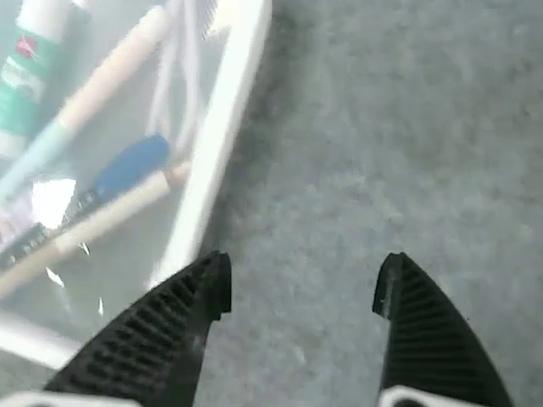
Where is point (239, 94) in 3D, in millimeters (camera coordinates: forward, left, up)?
(208, 15, 51)

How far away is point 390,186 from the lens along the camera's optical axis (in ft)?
0.714

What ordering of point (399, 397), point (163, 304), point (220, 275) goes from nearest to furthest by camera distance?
point (399, 397), point (163, 304), point (220, 275)

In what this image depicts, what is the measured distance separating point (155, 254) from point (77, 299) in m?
0.049

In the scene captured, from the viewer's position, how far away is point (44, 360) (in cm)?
23.3

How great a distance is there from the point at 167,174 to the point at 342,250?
9.6cm

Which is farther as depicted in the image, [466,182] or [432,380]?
[466,182]

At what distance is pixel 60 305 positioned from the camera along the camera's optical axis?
0.763 feet

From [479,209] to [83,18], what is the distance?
0.213 meters

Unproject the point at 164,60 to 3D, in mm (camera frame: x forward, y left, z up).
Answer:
(216, 52, 70)

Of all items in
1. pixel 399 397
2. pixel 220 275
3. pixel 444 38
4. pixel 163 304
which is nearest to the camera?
pixel 399 397

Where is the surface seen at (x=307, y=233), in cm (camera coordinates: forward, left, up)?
(22.2, -1.8, -1.5)

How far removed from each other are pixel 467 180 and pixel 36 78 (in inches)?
8.55

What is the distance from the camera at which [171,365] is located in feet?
0.296

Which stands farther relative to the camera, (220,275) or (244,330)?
(244,330)

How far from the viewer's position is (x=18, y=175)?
22.6 cm

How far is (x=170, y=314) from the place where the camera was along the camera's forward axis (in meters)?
0.104

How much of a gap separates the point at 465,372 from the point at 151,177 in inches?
6.88

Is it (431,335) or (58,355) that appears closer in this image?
(431,335)

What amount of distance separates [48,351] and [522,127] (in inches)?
10.38

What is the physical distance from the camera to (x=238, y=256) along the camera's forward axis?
22.5 cm

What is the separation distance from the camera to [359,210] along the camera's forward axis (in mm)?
220

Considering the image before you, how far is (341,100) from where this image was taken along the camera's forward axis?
8.42 inches
